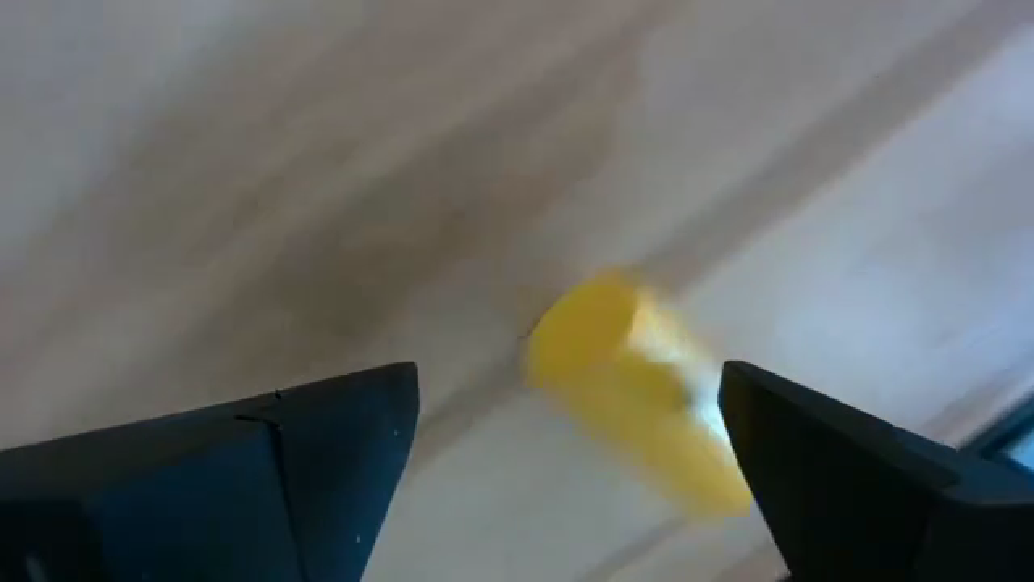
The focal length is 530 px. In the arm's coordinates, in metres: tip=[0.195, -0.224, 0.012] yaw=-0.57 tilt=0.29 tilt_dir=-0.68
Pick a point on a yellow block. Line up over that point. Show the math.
Yellow block: at (590, 338)
Spot straight below the gripper: (547, 354)
Gap right in the picture ≈ 0.010 m
Gap up in the picture ≈ 0.005 m
Picture right, in the arm's axes = (cos(yaw), sin(yaw)) = (cos(-0.57), sin(-0.57)) = (0.842, -0.540)
Picture up, in the arm's axes = (-sin(yaw), cos(yaw)) = (0.540, 0.842)
Move = gap right × picture right + gap up × picture up = 0.010 × (0.842, -0.540) + 0.005 × (0.540, 0.842) = (0.011, -0.001) m
Target = tip + move = (0.195, -0.224) + (0.011, -0.001) = (0.206, -0.225) m
Length of the move = √(0.011² + (-0.001)²) = 0.011 m
Lined up before moving (within 0.02 m)? 0.011 < 0.02, so yes
